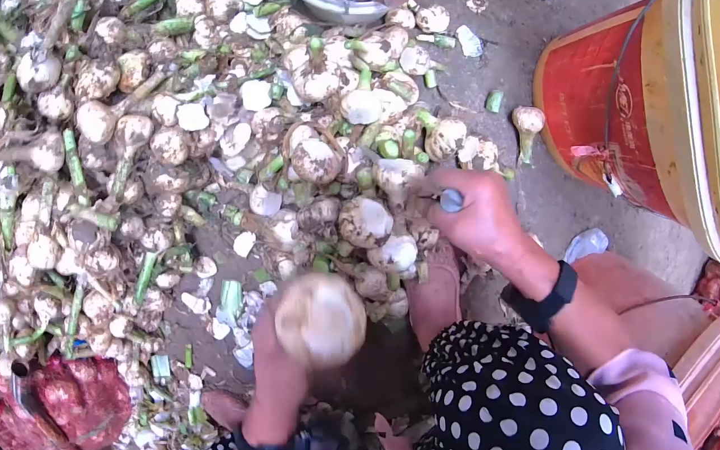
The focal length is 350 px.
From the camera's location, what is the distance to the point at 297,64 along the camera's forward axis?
39.0 centimetres

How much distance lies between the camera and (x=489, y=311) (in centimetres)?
59.0

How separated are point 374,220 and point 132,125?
299 millimetres

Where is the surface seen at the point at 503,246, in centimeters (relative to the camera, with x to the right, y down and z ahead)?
(13.2, 1.8, 29.6)

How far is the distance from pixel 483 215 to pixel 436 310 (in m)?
0.257

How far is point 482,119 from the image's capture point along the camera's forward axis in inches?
20.04

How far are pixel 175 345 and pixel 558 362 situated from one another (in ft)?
2.225

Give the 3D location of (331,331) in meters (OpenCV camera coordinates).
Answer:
(-0.018, 0.071, 0.222)

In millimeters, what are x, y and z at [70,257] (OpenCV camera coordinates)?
(-366, 35, 326)

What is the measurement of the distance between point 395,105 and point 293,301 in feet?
0.994

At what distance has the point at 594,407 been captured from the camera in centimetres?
16.8

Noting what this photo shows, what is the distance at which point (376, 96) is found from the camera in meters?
0.391

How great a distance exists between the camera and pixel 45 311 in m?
0.337

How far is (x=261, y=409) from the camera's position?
0.860ft

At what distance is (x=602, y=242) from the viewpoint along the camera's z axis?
1.696 feet

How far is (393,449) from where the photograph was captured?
1.202 ft

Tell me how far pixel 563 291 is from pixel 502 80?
371 mm
